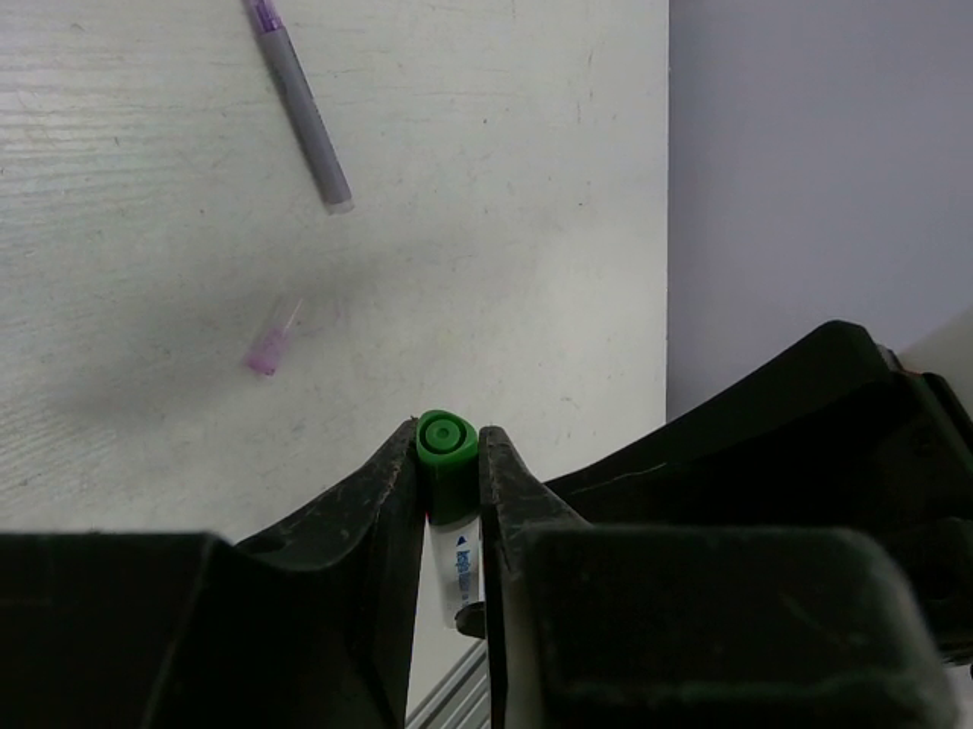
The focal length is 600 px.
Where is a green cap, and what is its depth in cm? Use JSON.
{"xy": [447, 447], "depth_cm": 13.1}
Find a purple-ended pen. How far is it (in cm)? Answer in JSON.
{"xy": [271, 34], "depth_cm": 24.3}
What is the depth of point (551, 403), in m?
0.496
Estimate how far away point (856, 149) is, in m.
0.566
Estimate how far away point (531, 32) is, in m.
0.397
